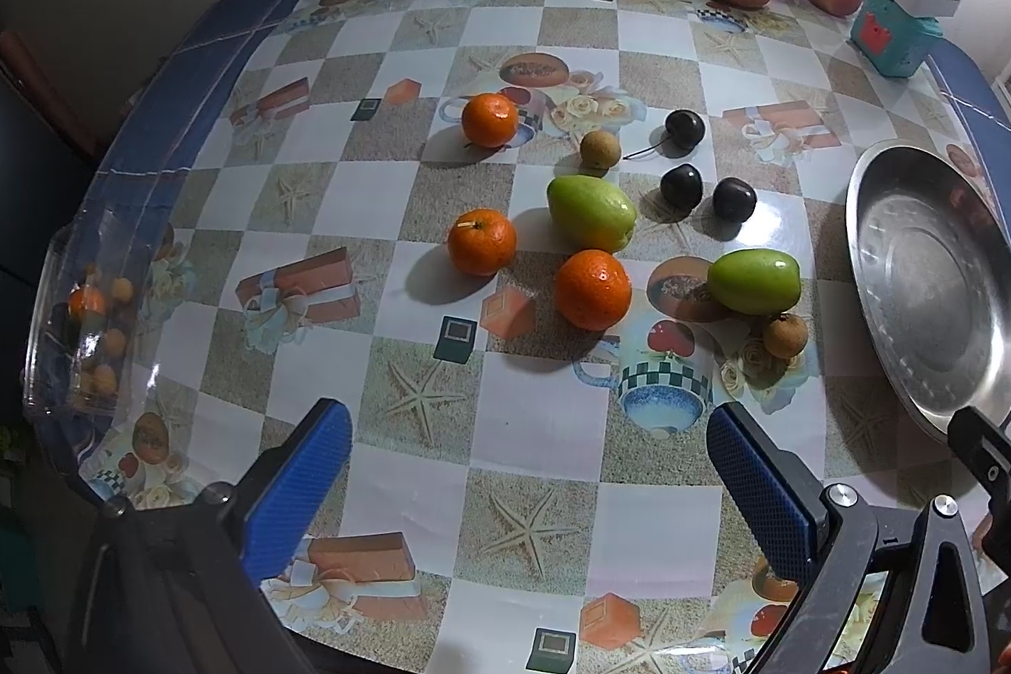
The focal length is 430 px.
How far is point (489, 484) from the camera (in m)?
0.200
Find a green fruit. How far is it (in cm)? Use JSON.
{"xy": [593, 212], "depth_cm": 21.6}
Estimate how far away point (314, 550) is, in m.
0.186
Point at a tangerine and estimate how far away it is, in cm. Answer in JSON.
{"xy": [593, 285], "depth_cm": 20.2}
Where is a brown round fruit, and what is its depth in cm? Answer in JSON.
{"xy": [787, 335], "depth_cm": 19.5}
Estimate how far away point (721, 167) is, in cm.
26.2
